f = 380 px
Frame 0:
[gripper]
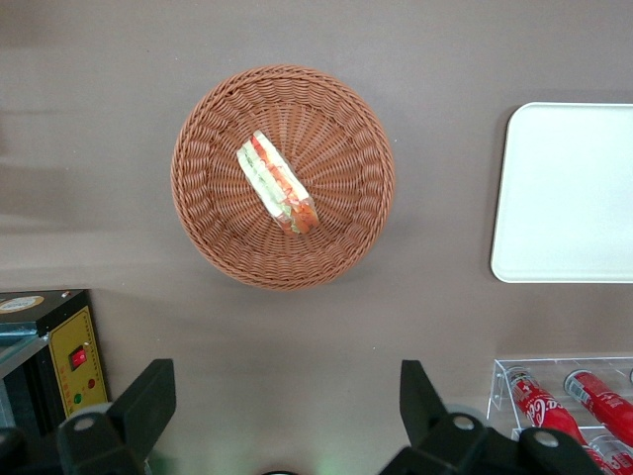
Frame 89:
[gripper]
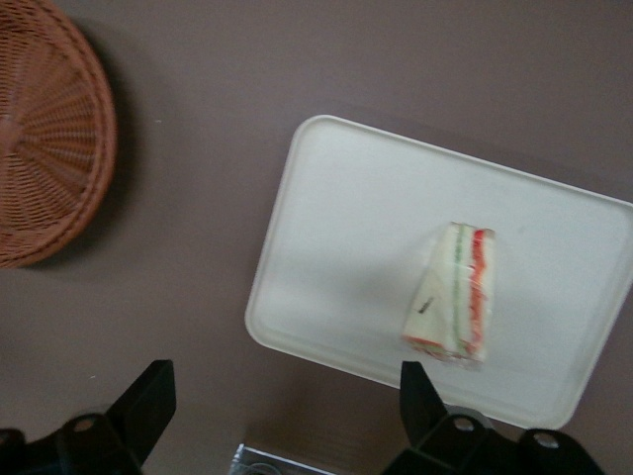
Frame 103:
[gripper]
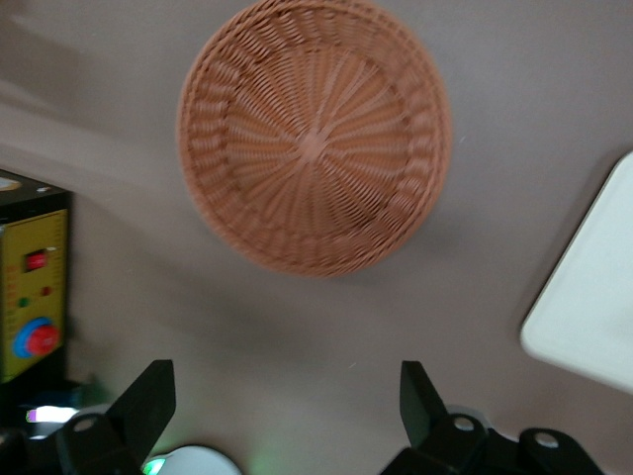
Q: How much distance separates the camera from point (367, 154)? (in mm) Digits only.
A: 437
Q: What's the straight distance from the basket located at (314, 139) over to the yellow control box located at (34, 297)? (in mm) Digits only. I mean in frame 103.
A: 429
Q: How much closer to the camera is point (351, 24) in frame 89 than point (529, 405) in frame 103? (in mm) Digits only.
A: 117
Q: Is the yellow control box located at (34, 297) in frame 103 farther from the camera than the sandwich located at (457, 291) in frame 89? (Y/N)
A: Y
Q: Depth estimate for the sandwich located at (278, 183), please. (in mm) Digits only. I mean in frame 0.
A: 453
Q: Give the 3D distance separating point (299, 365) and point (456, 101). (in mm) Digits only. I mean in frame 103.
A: 399
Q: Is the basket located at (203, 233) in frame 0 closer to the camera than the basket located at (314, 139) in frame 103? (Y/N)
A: N
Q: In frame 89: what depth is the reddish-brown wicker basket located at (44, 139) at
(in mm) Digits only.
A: 425
